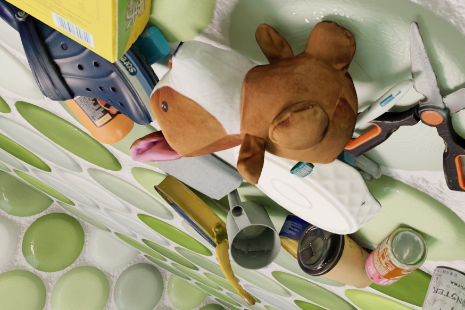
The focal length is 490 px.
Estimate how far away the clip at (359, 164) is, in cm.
55.8
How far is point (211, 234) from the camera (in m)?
0.87
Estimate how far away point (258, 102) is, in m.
0.35
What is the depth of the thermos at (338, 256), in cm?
80.3
